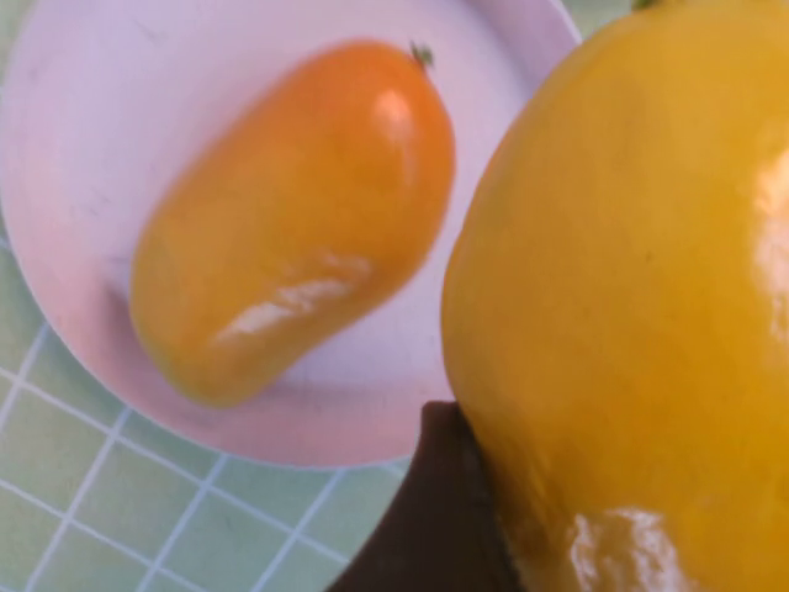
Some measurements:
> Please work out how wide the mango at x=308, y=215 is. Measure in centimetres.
6.2 cm
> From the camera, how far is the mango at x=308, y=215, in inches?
7.4 in
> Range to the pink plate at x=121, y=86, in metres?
0.233 m
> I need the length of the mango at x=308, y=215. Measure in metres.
0.109 m
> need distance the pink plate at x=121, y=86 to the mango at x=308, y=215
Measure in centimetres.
9.0 cm
